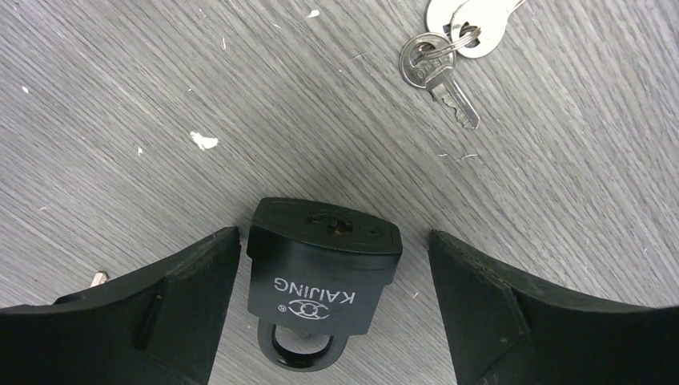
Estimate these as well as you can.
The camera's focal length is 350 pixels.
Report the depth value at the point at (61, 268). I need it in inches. 6.4 inches
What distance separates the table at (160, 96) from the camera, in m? 0.130 metres
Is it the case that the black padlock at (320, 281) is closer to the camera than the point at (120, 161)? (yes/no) yes
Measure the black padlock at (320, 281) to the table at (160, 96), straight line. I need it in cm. 9.1 centimetres
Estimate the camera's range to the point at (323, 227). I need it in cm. 12.7 centimetres
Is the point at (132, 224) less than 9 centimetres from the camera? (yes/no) no
